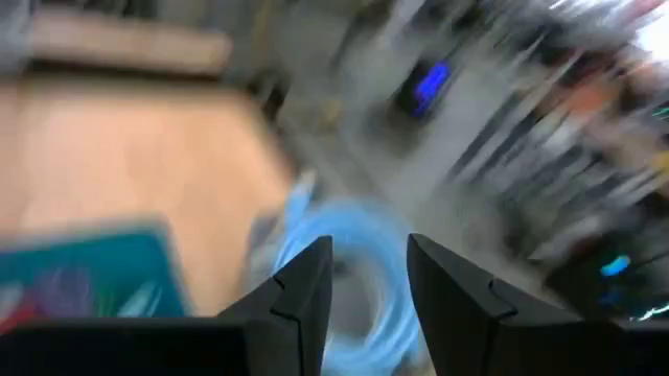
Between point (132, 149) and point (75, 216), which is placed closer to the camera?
point (75, 216)

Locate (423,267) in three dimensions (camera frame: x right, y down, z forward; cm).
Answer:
(2.3, 2.1, 8.8)

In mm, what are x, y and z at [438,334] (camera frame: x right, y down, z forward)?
(24, 35, 80)

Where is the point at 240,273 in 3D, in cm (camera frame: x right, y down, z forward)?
(-10.4, 9.1, 36.6)

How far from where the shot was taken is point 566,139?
2.213 metres

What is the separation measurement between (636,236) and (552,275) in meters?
0.484

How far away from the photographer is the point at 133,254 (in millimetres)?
281

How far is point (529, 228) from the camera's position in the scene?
7.497ft

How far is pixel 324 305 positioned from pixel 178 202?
36.8 cm

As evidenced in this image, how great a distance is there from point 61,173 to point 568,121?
8.688 feet

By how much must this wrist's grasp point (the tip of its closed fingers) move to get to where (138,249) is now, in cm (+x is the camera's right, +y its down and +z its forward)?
(-17.7, 3.2, 17.3)

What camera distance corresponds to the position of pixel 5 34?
1.498 feet

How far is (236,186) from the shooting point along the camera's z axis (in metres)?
0.459

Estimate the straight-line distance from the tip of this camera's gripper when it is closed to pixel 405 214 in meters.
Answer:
2.012

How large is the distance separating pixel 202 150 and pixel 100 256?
0.241 meters

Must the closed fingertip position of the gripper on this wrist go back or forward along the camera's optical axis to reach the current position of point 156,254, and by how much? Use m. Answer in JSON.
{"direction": "forward", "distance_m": 0.182}

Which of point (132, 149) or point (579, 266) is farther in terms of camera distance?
point (579, 266)

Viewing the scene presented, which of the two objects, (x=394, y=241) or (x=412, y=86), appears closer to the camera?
(x=394, y=241)

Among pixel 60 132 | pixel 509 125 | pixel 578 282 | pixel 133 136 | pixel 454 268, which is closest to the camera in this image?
pixel 454 268

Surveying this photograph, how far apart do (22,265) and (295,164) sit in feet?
1.220

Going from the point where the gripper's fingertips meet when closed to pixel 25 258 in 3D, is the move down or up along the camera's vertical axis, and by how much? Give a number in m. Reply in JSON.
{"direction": "down", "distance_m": 0.030}

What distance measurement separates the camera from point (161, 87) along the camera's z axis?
1.784 ft

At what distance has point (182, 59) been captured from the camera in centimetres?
63.4

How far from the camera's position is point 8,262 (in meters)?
0.227

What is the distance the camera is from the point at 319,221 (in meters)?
0.315

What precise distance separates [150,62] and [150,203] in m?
0.329

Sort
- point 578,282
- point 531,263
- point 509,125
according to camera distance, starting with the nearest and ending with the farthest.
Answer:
point 578,282
point 531,263
point 509,125
